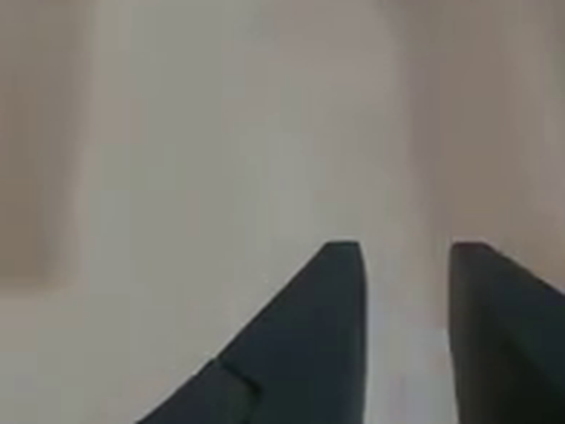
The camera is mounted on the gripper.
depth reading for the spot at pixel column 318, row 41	26.8 cm
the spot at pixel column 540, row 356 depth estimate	7.6 cm
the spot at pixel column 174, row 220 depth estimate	23.2 cm
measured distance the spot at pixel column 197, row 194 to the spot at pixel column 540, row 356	16.7 cm
